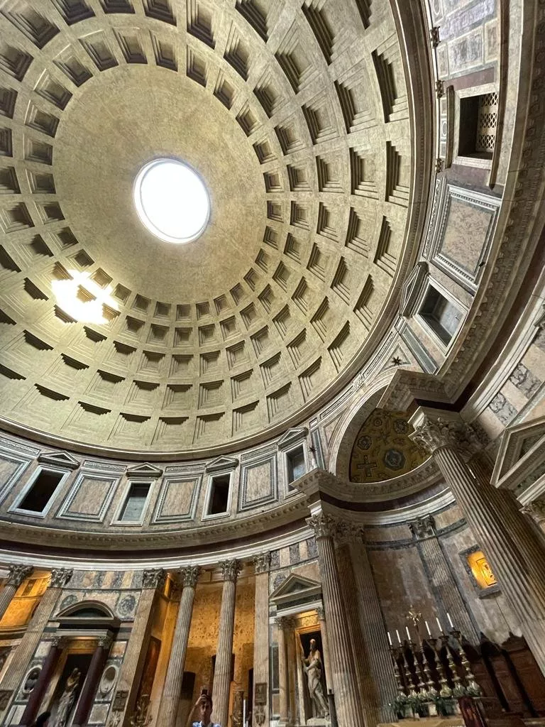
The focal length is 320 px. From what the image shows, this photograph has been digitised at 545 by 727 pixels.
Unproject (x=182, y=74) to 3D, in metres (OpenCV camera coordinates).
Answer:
(-4.49, -14.45, 16.03)

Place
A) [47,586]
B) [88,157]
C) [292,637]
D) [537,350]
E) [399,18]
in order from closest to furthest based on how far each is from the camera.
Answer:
[537,350] < [399,18] < [292,637] < [47,586] < [88,157]

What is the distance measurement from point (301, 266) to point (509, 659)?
17.5 m

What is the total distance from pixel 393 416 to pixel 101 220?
2126cm

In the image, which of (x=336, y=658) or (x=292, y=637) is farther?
(x=292, y=637)

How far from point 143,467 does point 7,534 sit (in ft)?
20.2

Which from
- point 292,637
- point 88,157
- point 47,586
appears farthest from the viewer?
point 88,157

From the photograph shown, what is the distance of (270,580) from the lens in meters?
12.0

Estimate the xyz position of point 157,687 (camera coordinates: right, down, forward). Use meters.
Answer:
(-4.13, 11.61, 11.50)

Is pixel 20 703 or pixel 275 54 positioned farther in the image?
pixel 275 54

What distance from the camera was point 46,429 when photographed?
18.2m

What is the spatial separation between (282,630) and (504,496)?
8.20 meters

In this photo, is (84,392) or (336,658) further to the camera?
(84,392)

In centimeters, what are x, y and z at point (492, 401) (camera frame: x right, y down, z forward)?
(567, 98, 829)

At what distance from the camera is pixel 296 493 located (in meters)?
14.0

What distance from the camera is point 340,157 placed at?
14.0 metres

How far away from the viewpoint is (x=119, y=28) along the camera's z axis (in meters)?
15.1

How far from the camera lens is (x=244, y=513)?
586 inches

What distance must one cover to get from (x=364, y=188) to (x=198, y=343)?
14695 millimetres

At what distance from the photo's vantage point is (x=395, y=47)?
10.2 meters

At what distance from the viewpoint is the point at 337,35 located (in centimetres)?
1140

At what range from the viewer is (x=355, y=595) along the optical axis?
408 inches

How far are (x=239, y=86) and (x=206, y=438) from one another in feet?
61.0
